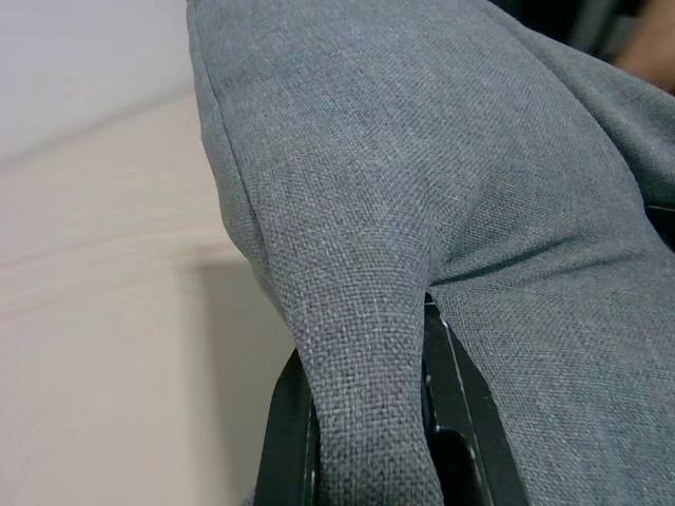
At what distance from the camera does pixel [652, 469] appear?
9.3 centimeters
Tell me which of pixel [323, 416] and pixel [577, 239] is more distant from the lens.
pixel [577, 239]
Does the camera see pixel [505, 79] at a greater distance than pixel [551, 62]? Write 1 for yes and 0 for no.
0
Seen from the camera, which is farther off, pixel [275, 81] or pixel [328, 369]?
pixel [275, 81]
